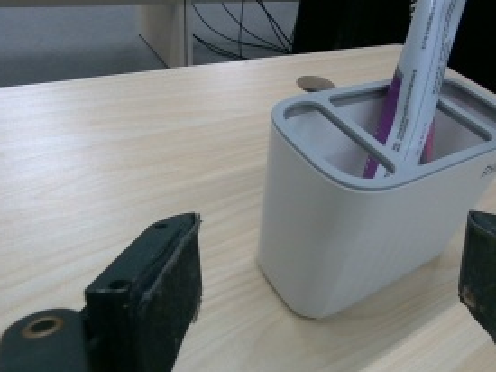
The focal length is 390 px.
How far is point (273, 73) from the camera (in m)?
0.48
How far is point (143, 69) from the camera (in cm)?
170.3
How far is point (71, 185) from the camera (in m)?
0.29
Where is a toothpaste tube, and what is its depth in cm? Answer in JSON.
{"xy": [406, 121], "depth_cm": 22.3}
